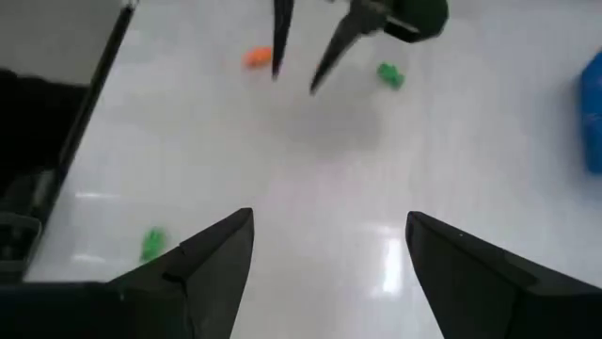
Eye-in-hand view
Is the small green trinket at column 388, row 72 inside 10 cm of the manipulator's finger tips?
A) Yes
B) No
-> B
